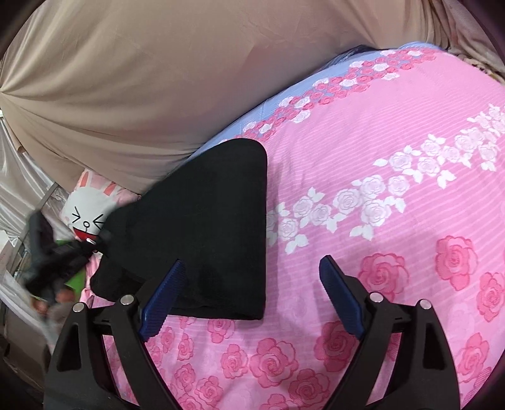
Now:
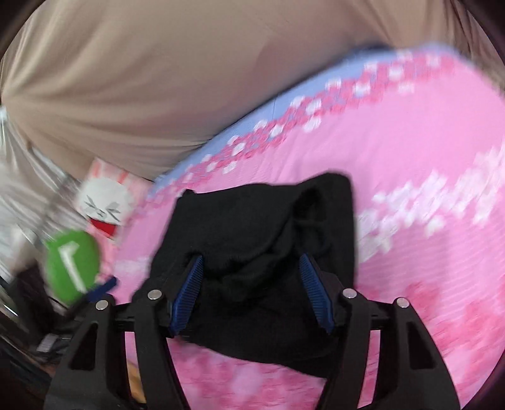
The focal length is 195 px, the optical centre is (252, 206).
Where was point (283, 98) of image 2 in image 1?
[272, 101]
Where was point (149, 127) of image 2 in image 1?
[138, 133]
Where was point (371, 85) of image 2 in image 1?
[357, 78]
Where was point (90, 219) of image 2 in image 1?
[74, 230]
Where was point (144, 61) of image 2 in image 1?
[138, 61]
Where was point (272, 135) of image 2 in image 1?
[261, 132]
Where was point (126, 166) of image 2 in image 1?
[115, 178]
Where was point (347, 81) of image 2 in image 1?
[334, 78]
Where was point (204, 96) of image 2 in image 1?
[193, 98]
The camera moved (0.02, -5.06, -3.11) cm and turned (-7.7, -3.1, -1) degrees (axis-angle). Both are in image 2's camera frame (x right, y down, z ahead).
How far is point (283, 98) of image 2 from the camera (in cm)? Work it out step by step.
In image 1: (272, 101)
Lens distortion: too large to triangulate
Depth: about 42.1 cm
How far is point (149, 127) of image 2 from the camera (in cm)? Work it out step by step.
In image 1: (138, 133)
Lens distortion: too large to triangulate
Depth: about 50.1 cm
